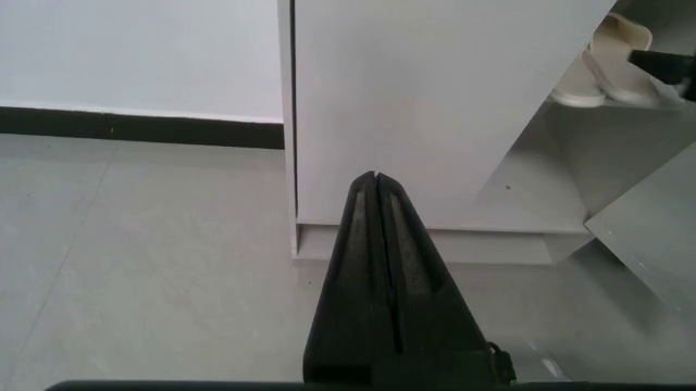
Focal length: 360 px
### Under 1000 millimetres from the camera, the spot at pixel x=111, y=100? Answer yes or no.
Yes

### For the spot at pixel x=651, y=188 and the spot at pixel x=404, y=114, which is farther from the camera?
It's the spot at pixel x=651, y=188.

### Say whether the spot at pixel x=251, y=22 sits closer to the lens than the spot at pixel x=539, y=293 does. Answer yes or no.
Yes

